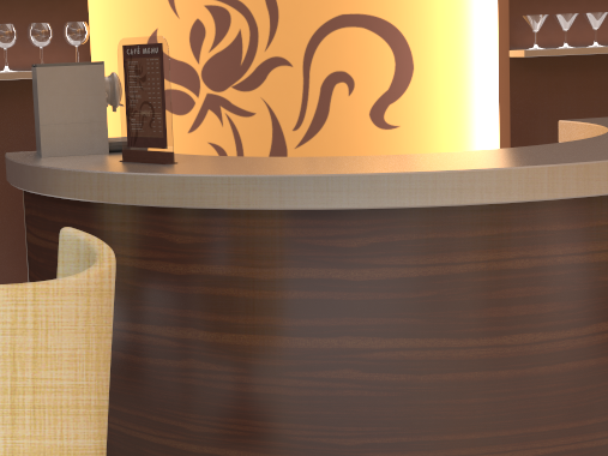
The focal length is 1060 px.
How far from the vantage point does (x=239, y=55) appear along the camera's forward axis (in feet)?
19.9

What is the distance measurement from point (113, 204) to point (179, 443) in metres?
0.77

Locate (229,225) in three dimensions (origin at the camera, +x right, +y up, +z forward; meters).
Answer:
(-0.22, 0.01, 3.13)

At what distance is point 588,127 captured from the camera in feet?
14.9

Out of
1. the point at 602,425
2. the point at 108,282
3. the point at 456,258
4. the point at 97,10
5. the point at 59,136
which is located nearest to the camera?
the point at 108,282

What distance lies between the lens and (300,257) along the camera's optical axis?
10.1 ft

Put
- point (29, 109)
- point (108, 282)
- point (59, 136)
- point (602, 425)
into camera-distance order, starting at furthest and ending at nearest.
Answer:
point (29, 109)
point (59, 136)
point (602, 425)
point (108, 282)

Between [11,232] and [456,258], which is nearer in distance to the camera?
[456,258]

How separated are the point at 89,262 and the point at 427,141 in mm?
4101

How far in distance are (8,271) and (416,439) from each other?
2634 mm

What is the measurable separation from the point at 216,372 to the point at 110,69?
3.11m

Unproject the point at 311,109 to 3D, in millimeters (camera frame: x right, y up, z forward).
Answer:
(41, 693, 6231)

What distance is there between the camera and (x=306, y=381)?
10.3 feet

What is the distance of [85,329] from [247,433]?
41.9 inches

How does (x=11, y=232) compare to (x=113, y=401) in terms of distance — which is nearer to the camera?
(x=113, y=401)

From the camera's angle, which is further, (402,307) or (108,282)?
(402,307)

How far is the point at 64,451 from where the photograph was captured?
228 cm

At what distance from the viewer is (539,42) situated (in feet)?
18.6

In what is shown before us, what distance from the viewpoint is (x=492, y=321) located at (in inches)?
123

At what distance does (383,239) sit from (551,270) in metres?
0.50

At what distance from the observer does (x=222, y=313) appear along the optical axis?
3.19 m

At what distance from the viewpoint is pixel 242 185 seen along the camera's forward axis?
3041 mm

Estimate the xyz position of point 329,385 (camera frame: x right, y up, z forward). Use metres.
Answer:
(0.07, -0.46, 3.14)
